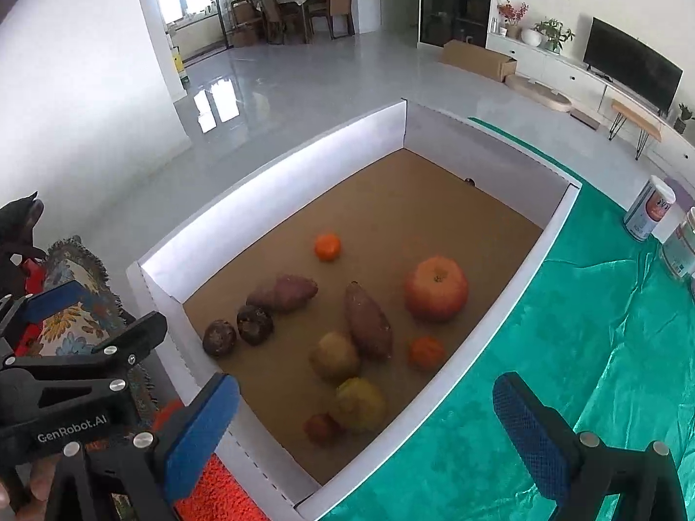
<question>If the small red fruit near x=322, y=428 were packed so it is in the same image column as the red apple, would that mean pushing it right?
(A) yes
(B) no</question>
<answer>(A)</answer>
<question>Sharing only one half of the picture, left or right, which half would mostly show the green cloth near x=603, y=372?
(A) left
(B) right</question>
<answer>(B)</answer>
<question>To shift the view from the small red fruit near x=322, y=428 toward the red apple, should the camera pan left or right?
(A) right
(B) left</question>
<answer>(A)</answer>
